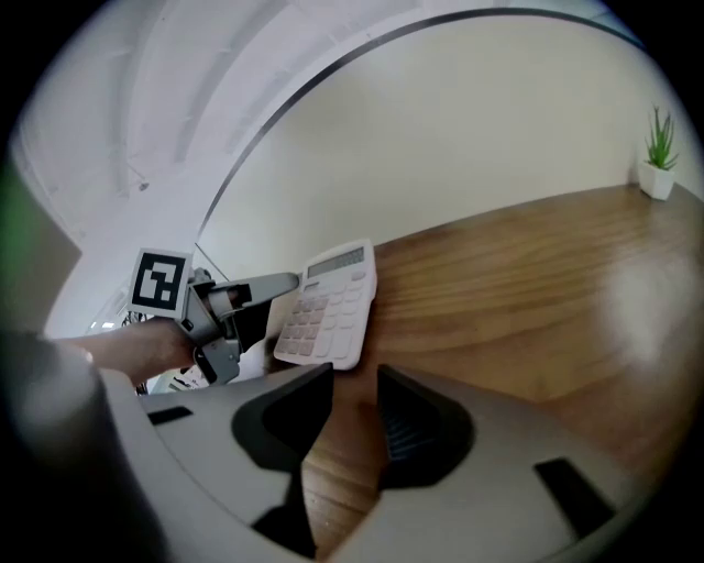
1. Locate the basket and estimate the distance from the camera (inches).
I'd need a view that shows the basket, and this one doesn't.
